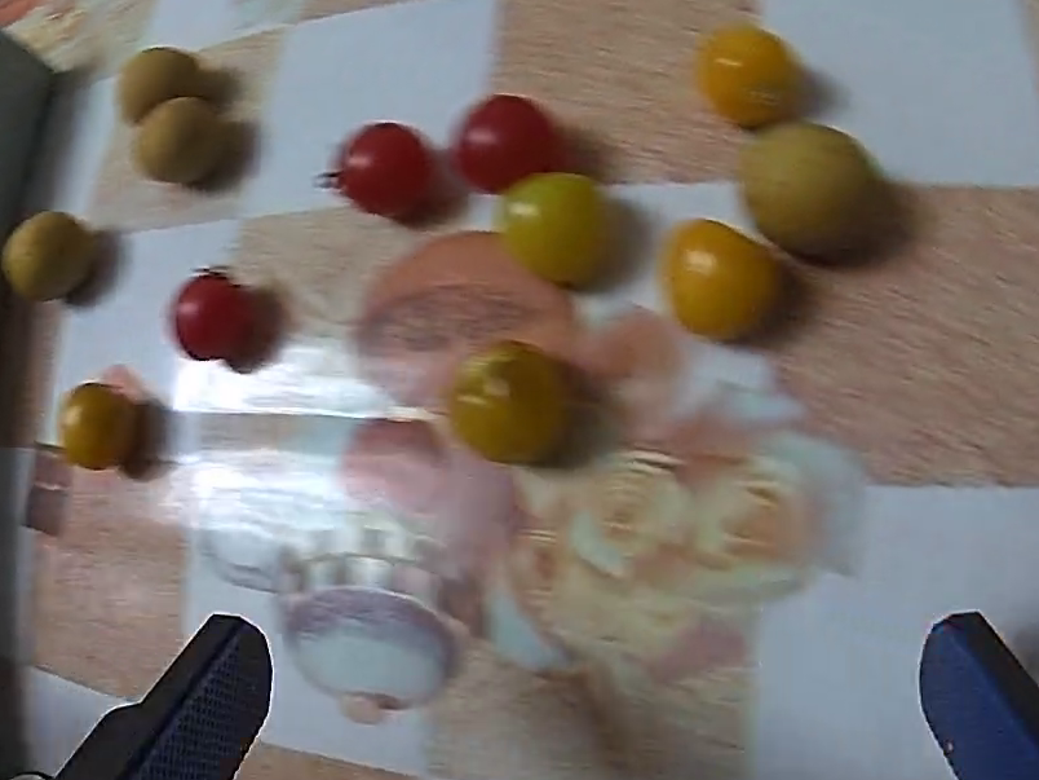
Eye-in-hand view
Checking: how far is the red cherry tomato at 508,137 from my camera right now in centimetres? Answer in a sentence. I'd estimate 15.5 cm.
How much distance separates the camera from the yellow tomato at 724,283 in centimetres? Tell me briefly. About 14.0 cm.
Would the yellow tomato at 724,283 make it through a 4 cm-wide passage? yep
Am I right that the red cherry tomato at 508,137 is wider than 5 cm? nope
